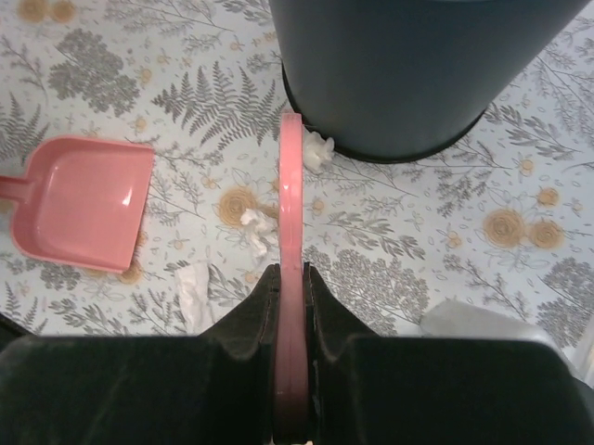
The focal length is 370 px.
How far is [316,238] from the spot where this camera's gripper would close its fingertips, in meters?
0.24

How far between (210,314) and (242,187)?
14.1 cm

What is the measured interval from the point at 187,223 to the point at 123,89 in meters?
0.18

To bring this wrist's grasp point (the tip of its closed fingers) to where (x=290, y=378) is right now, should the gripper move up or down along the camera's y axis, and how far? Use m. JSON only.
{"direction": "down", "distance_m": 0.022}

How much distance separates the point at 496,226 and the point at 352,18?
278mm

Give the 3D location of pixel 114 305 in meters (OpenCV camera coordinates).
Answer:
(-0.203, 0.088, 0.402)

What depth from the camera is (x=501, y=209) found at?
0.37 meters

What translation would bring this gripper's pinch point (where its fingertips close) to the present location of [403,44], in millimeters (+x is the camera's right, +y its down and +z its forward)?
(57, -114, 41)

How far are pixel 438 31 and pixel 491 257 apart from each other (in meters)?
0.27

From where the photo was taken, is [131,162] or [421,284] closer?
[421,284]

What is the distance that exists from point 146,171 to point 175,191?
0.140 feet

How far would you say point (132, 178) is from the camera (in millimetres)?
413

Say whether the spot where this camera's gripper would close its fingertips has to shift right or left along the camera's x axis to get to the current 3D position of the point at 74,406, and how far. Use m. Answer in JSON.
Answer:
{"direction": "left", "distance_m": 0.018}

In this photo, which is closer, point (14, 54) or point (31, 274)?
point (31, 274)

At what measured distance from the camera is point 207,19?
1.391 ft

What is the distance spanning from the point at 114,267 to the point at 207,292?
112 mm

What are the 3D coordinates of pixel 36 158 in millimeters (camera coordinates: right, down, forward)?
(-290, -75, 401)

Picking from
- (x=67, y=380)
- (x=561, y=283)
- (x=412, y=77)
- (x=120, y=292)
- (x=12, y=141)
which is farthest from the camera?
(x=12, y=141)

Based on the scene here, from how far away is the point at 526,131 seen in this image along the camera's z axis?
378 mm

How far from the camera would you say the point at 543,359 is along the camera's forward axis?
0.03 meters

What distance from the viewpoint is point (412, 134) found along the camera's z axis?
318 millimetres

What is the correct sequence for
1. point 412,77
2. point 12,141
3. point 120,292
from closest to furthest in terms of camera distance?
point 412,77 < point 120,292 < point 12,141

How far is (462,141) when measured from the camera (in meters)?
0.38

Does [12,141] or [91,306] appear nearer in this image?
[91,306]

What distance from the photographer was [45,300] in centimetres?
41.0

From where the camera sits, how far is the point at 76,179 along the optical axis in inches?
16.46

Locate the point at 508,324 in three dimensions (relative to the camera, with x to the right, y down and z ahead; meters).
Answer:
(0.135, 0.063, 0.232)
